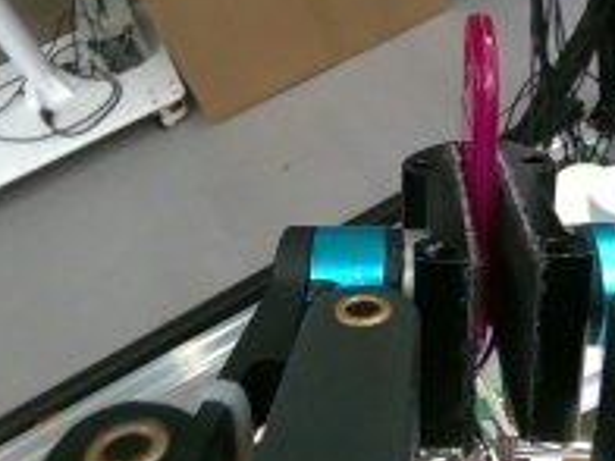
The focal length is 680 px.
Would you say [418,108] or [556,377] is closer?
[556,377]

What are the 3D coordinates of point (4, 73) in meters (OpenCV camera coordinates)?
(-0.897, -0.476, 2.150)

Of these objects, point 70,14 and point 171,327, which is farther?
point 70,14

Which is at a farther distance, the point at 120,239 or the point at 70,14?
the point at 70,14

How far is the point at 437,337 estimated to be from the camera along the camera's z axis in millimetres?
83

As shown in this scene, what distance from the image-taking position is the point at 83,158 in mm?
1873

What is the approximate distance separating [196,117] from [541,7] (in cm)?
106.2

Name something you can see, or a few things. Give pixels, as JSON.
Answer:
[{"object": "pink key tag", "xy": [481, 95]}]

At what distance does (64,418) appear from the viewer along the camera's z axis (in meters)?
1.339

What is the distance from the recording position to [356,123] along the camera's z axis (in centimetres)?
161.2

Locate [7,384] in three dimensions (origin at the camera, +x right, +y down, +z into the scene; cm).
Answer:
(-57.2, 29.4, 144.1)

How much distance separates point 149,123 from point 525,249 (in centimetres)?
188.1

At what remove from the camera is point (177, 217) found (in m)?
1.597

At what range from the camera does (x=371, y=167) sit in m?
1.493

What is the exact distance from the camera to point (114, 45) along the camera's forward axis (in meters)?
1.925

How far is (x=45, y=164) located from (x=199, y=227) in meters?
0.488

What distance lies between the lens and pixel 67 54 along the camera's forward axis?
6.747 feet

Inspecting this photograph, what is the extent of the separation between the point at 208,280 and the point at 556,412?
54.20 inches
